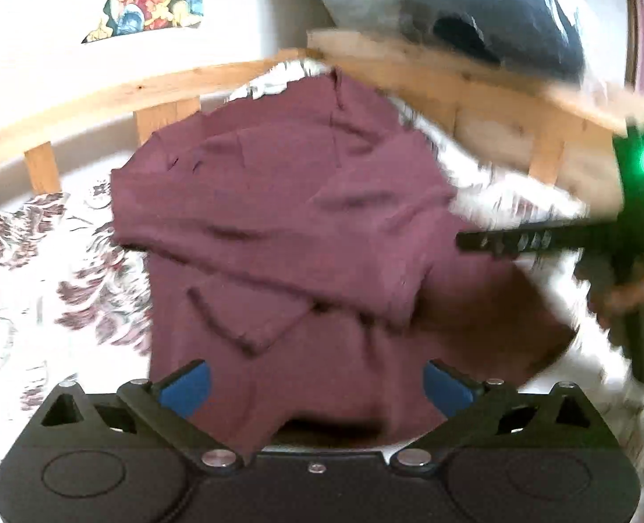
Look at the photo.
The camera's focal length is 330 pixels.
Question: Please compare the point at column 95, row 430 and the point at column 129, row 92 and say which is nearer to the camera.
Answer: the point at column 95, row 430

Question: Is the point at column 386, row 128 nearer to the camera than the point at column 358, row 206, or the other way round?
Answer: the point at column 358, row 206

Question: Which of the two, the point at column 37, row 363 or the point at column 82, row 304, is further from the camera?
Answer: the point at column 82, row 304

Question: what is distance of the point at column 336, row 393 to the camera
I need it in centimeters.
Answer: 20.8 centimeters

